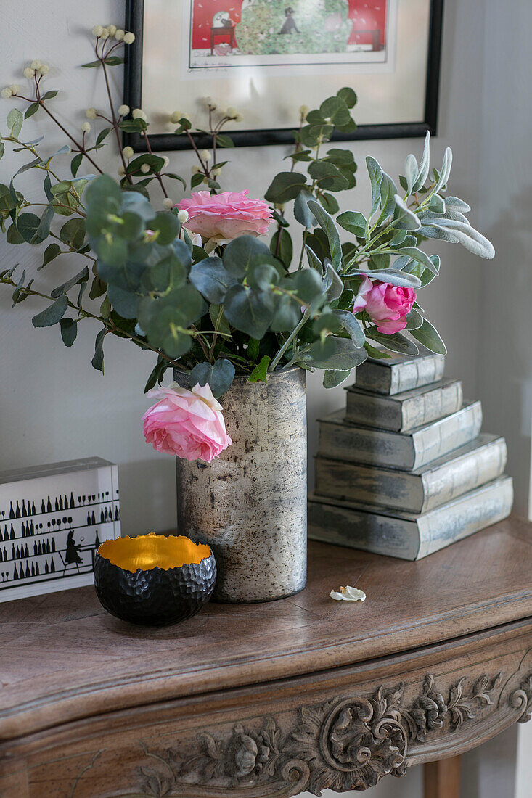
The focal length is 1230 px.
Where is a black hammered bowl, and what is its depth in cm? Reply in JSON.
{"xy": [153, 579], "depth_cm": 105.2}
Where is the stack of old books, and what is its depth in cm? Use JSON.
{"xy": [406, 463], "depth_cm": 122.7}
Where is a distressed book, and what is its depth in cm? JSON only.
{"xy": [409, 525], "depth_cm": 121.6}
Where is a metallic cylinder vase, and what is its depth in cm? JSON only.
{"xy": [253, 492], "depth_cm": 110.4}
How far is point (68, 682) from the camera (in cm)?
99.7
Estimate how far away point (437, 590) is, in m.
1.15
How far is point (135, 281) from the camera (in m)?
0.94
